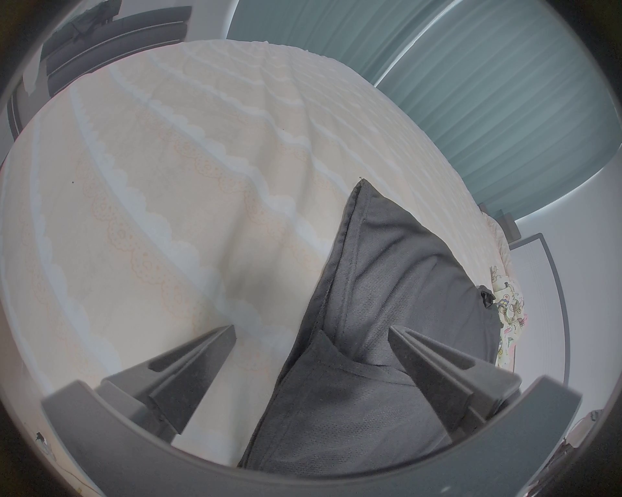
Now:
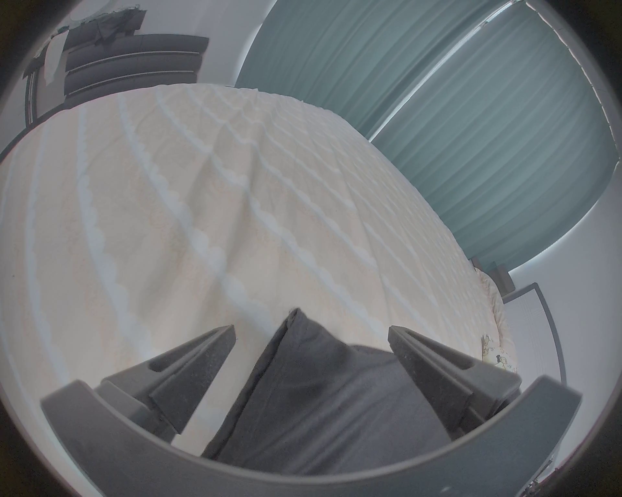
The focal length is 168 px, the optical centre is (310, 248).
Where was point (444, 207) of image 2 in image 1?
[451, 154]
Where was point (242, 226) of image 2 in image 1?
[309, 131]
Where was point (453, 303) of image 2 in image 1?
[463, 226]
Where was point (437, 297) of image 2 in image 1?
[450, 215]
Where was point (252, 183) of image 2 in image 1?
[303, 108]
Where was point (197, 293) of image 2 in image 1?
[296, 164]
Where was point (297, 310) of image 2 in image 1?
[362, 182]
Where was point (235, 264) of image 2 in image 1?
[314, 152]
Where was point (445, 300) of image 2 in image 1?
[456, 221]
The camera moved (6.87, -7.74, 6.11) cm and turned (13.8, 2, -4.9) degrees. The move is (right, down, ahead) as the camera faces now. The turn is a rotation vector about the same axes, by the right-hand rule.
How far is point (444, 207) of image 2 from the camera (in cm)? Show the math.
In image 1: (451, 154)
Lens distortion: too large to triangulate
Estimated depth ≈ 115.3 cm
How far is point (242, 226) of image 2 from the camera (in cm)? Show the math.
In image 1: (309, 131)
Lens distortion: too large to triangulate
Estimated depth ≈ 15.6 cm
